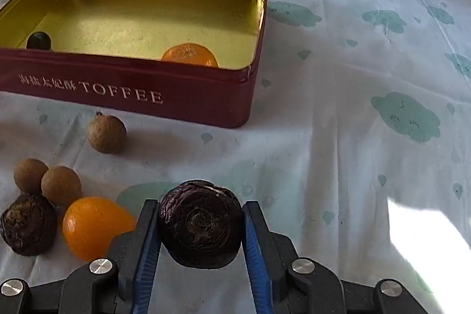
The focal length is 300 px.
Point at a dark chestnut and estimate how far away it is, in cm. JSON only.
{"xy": [201, 216], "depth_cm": 10.7}
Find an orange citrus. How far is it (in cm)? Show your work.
Position in the image: (184, 53)
Opposite edges: (166, 50), (214, 56)
Apparent size = √((214 − 166)² + (56 − 50)²) = 48 px
Actual size ≈ 3.3 cm
Depth = focal length × actual size ÷ apparent size = 300 × 3.3 ÷ 48 = 20.6 cm
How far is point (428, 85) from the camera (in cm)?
22.4
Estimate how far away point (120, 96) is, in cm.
19.6
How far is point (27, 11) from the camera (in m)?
0.255
